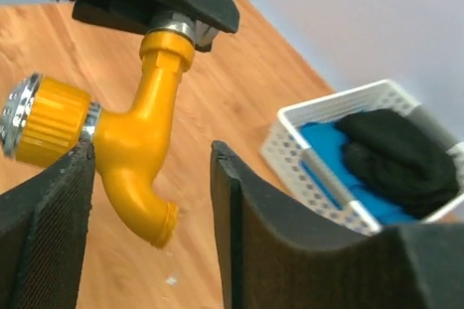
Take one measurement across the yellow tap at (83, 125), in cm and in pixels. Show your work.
Physical span ~ 7.1 cm
Endpoints: (2, 117), (170, 134)
Span in pixels = sqrt((170 - 2)**2 + (134 - 117)**2) = 169 px
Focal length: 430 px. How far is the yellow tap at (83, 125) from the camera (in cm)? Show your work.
Depth = focal length * physical span / span in pixels = 430 * 7.1 / 169 = 18.1 cm
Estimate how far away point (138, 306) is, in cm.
41.1
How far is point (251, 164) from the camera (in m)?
0.596
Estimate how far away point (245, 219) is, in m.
0.083
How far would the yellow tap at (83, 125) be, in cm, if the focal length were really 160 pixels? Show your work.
Depth = focal length * physical span / span in pixels = 160 * 7.1 / 169 = 6.7 cm
